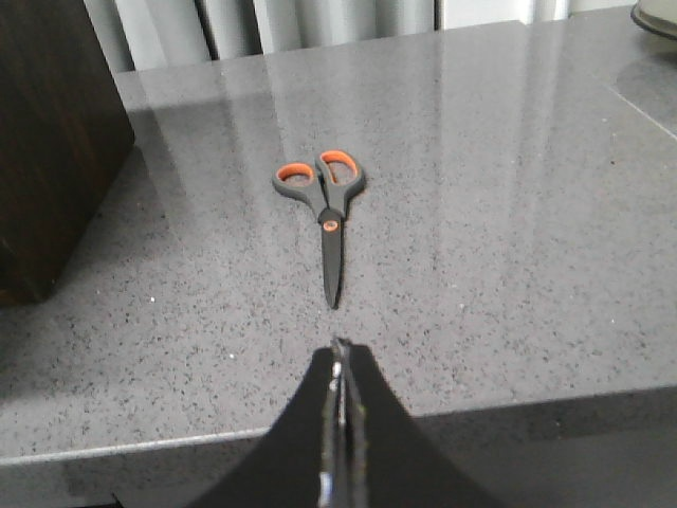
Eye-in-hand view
how much further does the gripper need to advance to be level with the scissors at (x=328, y=196)
A. 63.5 centimetres
B. 30.3 centimetres
B.

Is the scissors at (x=328, y=196) left or right of the gripper, and by how much?
0.7 centimetres to the left.

